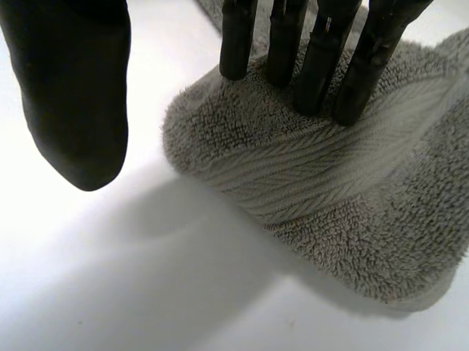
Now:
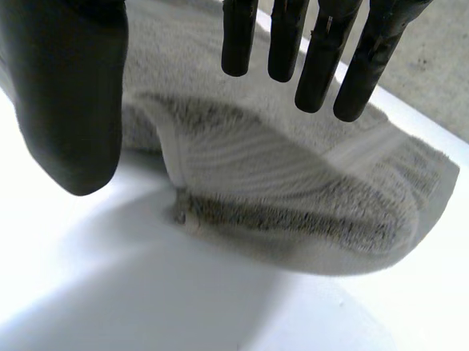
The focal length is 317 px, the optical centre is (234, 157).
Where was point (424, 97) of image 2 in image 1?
out of view
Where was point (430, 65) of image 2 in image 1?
out of view
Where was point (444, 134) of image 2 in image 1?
out of view
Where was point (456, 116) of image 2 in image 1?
out of view
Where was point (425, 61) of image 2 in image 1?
out of view
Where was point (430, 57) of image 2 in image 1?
out of view
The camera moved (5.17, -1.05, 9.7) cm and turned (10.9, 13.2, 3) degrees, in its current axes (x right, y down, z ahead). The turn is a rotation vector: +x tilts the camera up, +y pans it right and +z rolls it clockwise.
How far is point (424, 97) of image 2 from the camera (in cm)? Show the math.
Match in image 1: out of view, so can't triangulate
Depth ≈ 57.9 cm
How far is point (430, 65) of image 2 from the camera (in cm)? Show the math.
Match in image 1: out of view, so can't triangulate
Depth ≈ 56.1 cm
